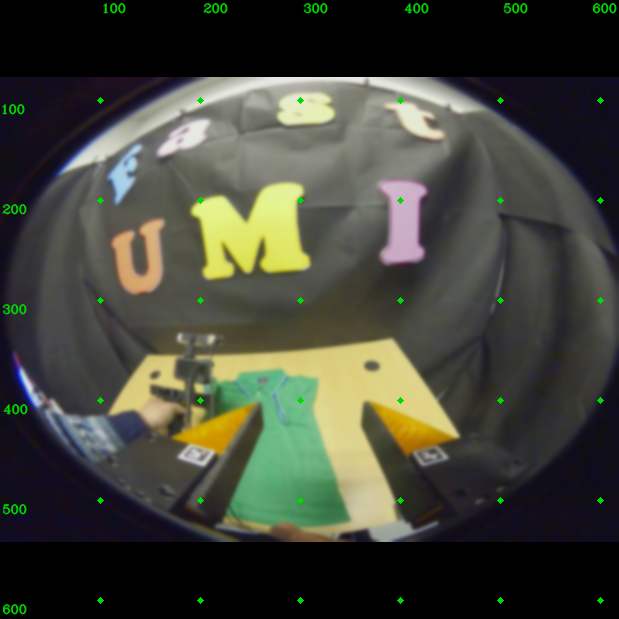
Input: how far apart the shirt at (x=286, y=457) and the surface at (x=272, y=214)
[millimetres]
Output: 738 mm
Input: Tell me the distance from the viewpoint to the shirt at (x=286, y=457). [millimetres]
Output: 363 mm
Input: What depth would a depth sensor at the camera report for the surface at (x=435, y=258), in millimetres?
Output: 577 mm
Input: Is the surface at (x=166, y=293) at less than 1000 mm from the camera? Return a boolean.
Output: True
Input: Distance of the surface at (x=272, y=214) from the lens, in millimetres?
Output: 540 mm
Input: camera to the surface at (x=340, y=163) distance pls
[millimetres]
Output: 465 mm
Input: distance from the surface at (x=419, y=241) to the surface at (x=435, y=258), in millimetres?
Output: 91 mm
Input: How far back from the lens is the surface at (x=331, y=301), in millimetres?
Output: 681 mm
